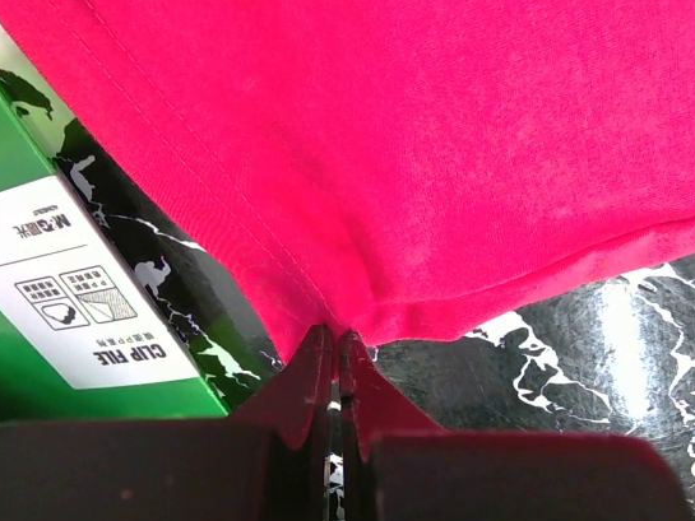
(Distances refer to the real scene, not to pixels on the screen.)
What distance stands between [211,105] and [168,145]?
0.01 metres

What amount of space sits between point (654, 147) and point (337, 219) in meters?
0.07

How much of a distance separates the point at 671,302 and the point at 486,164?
3.00 inches

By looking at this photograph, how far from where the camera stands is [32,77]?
120 mm

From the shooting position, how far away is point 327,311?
14.1 cm

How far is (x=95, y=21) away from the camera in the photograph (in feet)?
0.36

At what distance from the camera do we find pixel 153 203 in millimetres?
137

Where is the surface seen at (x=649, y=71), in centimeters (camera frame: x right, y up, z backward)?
(6.3, 3.9, -10.4)

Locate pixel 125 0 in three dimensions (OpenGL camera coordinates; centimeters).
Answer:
(-4.7, 5.5, -10.6)

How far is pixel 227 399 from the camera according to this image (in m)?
0.18

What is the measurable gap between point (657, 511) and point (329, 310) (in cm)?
11.3

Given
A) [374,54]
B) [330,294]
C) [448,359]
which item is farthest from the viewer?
[448,359]

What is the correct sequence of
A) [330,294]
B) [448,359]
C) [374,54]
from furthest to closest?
[448,359] → [330,294] → [374,54]

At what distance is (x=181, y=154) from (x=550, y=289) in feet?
0.33

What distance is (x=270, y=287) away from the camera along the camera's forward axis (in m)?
0.14

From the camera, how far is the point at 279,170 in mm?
124

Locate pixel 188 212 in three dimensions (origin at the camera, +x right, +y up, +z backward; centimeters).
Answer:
(-4.1, 1.2, -12.9)

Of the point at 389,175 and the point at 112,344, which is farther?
the point at 112,344

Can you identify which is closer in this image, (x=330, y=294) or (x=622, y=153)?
(x=622, y=153)

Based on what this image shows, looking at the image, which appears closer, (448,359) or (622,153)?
(622,153)

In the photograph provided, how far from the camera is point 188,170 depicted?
12.5 cm

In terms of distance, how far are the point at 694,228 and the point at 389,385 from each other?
85 millimetres

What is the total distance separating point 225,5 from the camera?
4.08 inches
